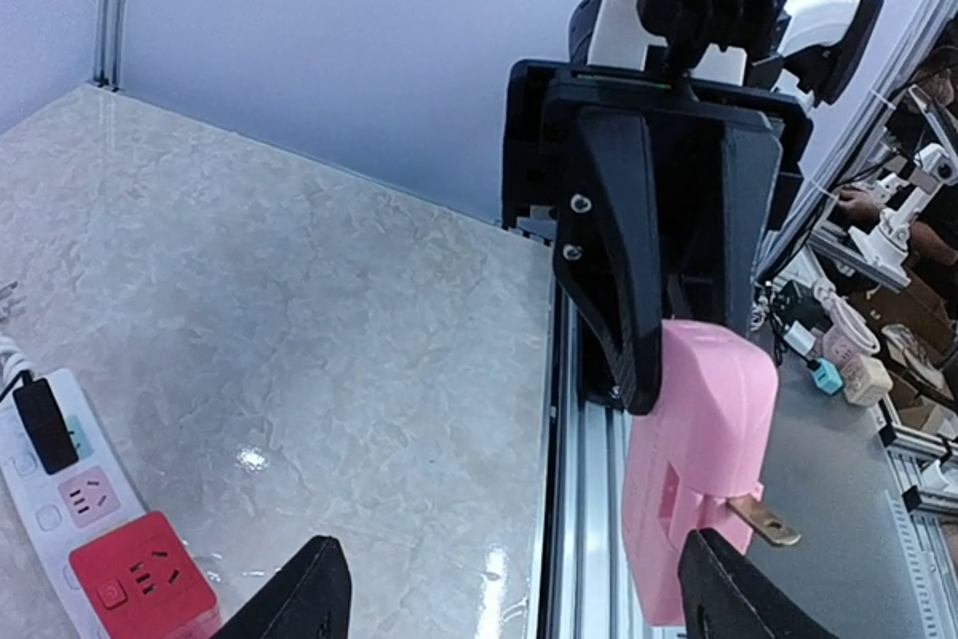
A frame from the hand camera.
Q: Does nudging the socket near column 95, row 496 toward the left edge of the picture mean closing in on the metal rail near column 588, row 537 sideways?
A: no
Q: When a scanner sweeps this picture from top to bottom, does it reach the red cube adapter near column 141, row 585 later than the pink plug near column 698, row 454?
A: yes
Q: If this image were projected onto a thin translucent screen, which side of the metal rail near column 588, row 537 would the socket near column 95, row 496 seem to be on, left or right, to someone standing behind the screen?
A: right
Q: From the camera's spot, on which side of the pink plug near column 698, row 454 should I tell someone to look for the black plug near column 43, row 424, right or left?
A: left
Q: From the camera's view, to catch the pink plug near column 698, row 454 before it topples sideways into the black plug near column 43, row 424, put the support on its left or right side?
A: left
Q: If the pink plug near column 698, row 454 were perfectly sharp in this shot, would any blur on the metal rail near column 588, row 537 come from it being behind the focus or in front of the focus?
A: behind the focus
